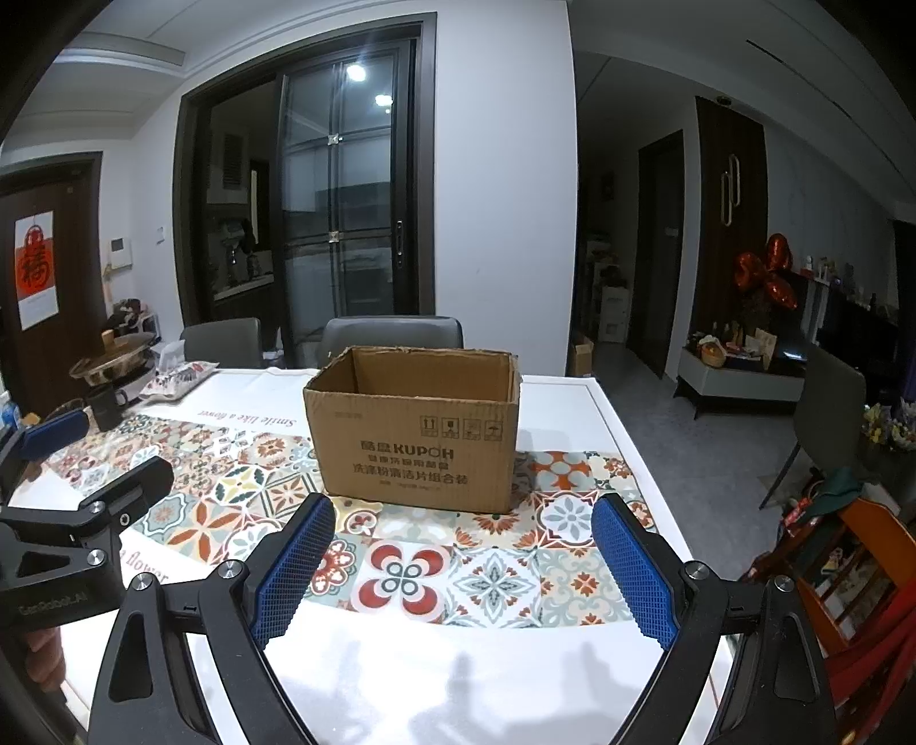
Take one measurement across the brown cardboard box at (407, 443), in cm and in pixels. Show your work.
Actual size ≈ 20.5 cm
Edge pixels: (403, 503), (414, 348)
Apparent size = √((414 − 403)² + (503 − 348)²) = 155 px
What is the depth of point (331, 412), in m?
0.361
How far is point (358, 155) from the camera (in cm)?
132.0
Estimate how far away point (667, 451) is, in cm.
171.5
